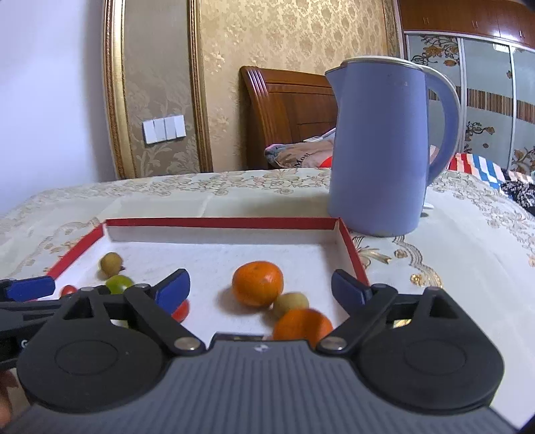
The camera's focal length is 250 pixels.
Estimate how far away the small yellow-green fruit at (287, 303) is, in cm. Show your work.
Actual size ≈ 2.8 cm
Edges: (272, 309), (306, 296)
Size in the image = sqrt((306 - 272)^2 + (309 - 296)^2) = 36 px
Distance = focal length * actual size / size in the image = 250 * 2.8 / 36 = 19.4 cm
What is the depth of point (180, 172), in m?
1.007
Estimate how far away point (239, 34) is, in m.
1.012
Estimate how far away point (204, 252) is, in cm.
28.7
